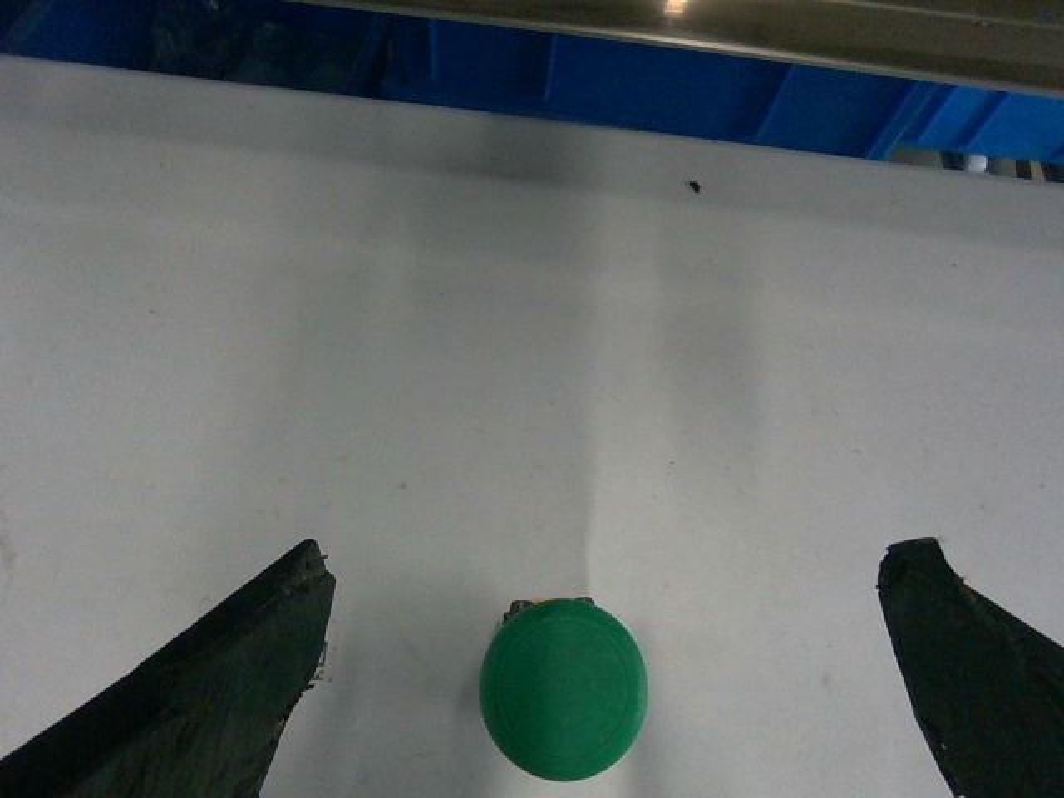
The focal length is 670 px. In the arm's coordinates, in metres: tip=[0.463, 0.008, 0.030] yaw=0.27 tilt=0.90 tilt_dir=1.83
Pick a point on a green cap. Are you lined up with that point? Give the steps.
Green cap: at (564, 689)
Spot straight below the gripper: (580, 595)
Offset right in the image ~ -0.003 m
Offset up in the image ~ -0.020 m
Image right, in the arm's axes = (cos(yaw), sin(yaw)) = (cos(0.27), sin(0.27)) = (0.964, 0.267)
Image up, in the arm's axes = (-sin(yaw), cos(yaw)) = (-0.267, 0.964)
Move = offset right * image right + offset up * image up = -0.003 * (0.964, 0.267) + (-0.020) * (-0.267, 0.964) = (0.002, -0.020) m
Target = tip + move = (0.463, 0.008) + (0.002, -0.020) = (0.465, -0.012) m
Length of the move = sqrt(0.002**2 + (-0.020)**2) = 0.02010 m
Lined up (within 0.02 m)? 0.02010 >= 0.02, so no
